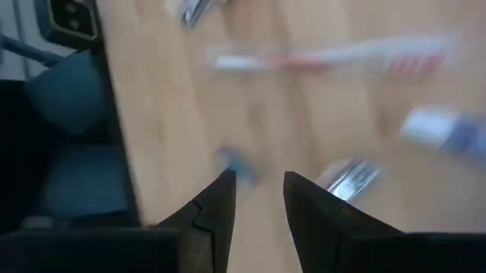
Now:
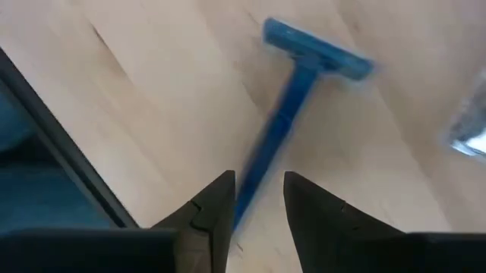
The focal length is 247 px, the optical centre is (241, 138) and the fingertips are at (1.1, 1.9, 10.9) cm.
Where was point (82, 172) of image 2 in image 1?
[127, 170]
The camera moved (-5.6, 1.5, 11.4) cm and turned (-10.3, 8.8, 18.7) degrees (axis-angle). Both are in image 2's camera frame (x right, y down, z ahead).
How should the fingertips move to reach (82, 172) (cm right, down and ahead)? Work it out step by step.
Match in image 1: (127, 170)
Lens distortion: small, but there's too little parallax to triangulate reliably
Estimated depth ≈ 14.4 cm
Right of the camera = (x − centre x) × depth / focal length = (82 − 241) × 14.4 / 247 = -9.3 cm
Down from the camera = (y − centre y) × depth / focal length = (172 − 138) × 14.4 / 247 = 2.0 cm
Offset = (right, down, depth) − fingertips = (-9.3, 2.0, 14.4) − (1.1, 1.9, 10.9) = (-10.4, 0.1, 3.5) cm
Would closing now pinch that exact spot? no
